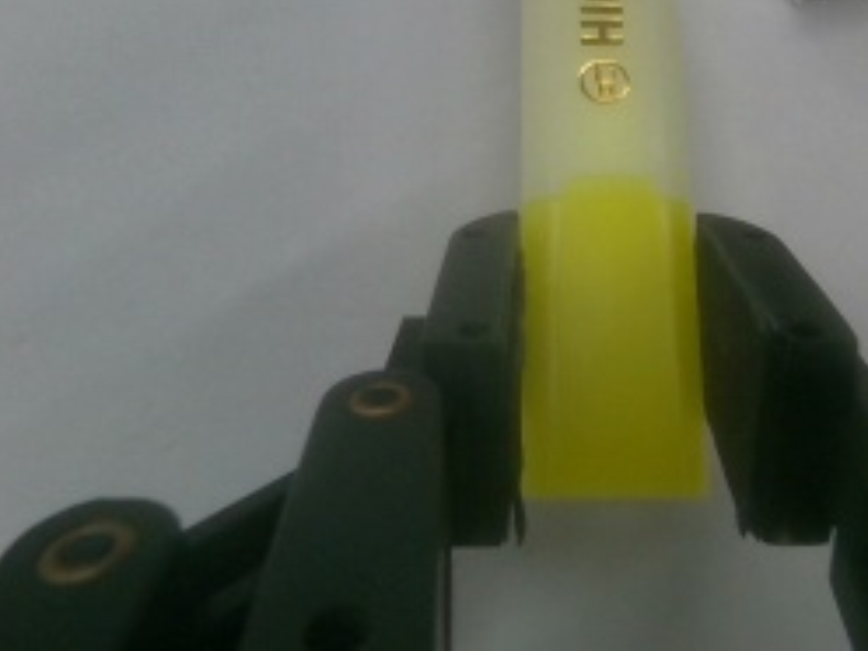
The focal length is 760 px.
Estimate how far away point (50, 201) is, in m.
0.126
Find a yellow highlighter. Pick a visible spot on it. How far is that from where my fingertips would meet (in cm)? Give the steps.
Where the fingertips would meet: at (600, 281), depth ≈ 11.4 cm
Yellow highlighter: at (610, 386), depth ≈ 8.2 cm
Forward = object depth − fingertip depth = 8.2 − 11.4 = -3.2 cm
Right of the fingertips ≈ -0.2 cm
Down from the fingertips ≈ 0.9 cm
Straight-line distance = √(forward² + right² + down²) = √((-3.2)² + (-0.2)² + 0.9²) = 3.3 cm
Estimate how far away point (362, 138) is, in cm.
13.6
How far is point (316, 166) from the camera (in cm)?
13.4
